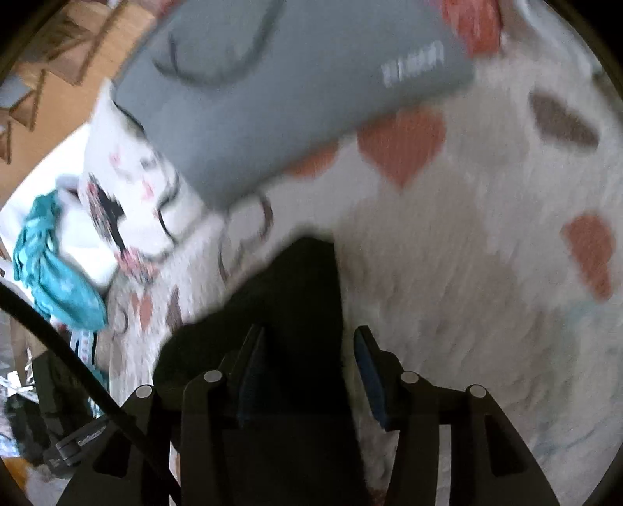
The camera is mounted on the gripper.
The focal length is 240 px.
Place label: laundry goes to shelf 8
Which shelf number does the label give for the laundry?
Shelf 8
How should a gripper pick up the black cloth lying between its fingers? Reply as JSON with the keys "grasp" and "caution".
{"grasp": "pinch a raised fold of the black cloth and lift slowly", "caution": "avoid catching the bedding underneath"}
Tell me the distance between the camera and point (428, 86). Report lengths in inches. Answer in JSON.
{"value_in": 6.0}
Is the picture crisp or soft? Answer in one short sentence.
The picture is soft and somewhat blurry.
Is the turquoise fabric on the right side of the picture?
No, it's on the left.
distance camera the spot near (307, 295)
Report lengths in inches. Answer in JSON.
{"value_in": 6.1}
